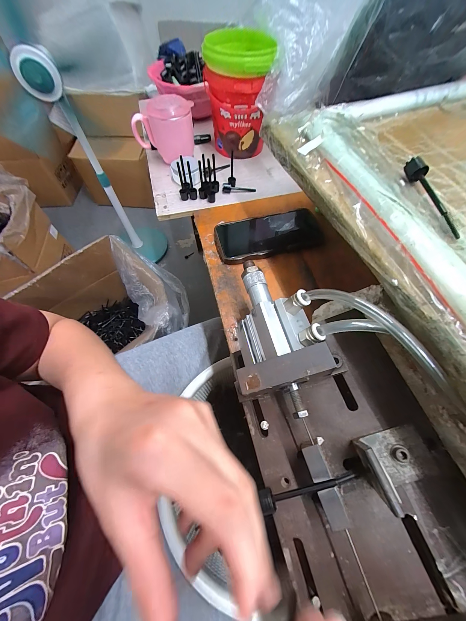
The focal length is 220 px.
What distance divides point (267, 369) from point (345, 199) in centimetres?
16.3

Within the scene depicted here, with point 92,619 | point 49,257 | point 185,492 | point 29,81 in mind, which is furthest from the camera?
point 49,257

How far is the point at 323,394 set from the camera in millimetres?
206

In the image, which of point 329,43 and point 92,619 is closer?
point 92,619

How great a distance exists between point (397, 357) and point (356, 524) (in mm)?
143

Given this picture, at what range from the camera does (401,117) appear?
263 millimetres

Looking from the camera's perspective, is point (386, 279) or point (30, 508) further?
point (30, 508)

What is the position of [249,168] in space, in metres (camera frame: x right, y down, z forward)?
(0.034, -0.299, 0.459)

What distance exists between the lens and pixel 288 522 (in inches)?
7.05

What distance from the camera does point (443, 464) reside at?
16.5 cm

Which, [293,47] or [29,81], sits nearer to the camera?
[293,47]

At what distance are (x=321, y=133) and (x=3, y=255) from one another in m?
1.021

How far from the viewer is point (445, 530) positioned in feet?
0.503

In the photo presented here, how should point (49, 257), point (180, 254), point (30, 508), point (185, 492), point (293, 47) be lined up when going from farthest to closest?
point (180, 254) > point (49, 257) > point (293, 47) > point (30, 508) > point (185, 492)

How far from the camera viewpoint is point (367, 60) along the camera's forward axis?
0.955 feet

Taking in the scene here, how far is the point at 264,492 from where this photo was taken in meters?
0.164

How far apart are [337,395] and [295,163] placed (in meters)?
0.241

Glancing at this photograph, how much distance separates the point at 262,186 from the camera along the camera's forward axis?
433 mm

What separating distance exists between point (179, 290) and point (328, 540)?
2.446ft

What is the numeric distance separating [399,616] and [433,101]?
49.1cm

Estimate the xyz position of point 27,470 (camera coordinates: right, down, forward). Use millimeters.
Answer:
(-175, 137, 187)

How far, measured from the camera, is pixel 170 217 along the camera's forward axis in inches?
15.56

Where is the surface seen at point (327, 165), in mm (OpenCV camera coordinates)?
(93, -142, 214)
